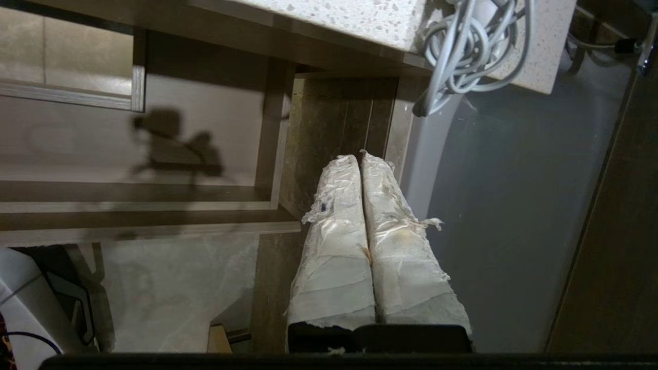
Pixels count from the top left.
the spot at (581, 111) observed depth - 903 mm
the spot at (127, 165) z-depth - 670 mm
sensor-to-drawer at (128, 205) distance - 584 mm
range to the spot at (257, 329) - 1128 mm
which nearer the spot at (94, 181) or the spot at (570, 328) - the spot at (94, 181)
